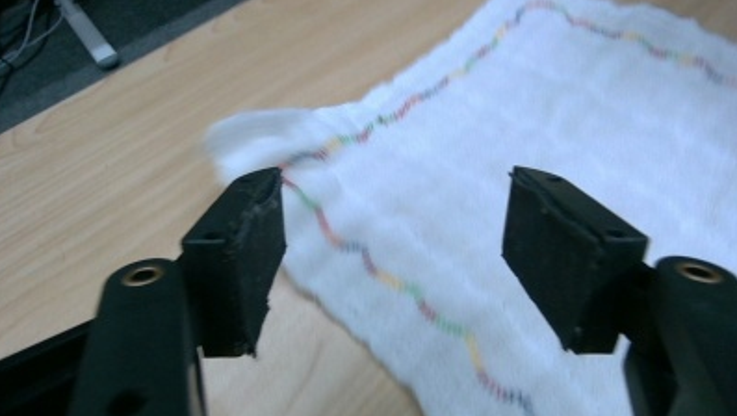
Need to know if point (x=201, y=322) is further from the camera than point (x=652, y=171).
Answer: No.
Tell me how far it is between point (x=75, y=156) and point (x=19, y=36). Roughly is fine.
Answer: Around 1683 mm.
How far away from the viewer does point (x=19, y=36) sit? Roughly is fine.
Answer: Around 1407 mm.
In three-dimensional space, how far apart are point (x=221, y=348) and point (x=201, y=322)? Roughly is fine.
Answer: Around 7 mm.
